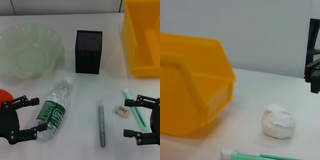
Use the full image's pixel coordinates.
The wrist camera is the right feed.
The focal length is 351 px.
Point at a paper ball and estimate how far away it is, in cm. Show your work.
Pixel: (277, 120)
Edge pixels: (261, 116), (294, 127)
Size in the image = √((294 − 261)² + (127 − 116)²) = 35 px
True size ≈ 5.0 cm
Depth = focal length × true size ÷ size in the image = 351 × 5.0 ÷ 35 = 50.1 cm
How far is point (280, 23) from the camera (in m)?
0.86
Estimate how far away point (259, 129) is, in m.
0.54
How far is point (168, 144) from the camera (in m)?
0.47
